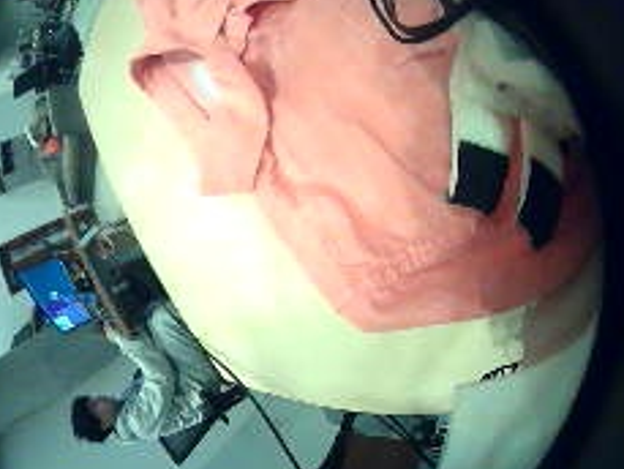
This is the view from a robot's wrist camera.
The distance between the lens and point x=80, y=129 is 46.2 inches.
The photo places point x=282, y=148 at a depth of 4.4 inches.
From the viewpoint of this photo, point x=208, y=372 is 29.9 inches away.
Relative to the camera, point x=227, y=235 sits at a depth of 7.0 inches.
A string stretched from point x=208, y=372 to point x=282, y=148 would measure 42.0 inches.
The depth of point x=74, y=344 is 32.5 inches.
Measured from the camera, the closer of point x=167, y=257 and point x=232, y=298 is point x=232, y=298.
Going straight from point x=80, y=129 to point x=232, y=298 covers 115.7 inches.
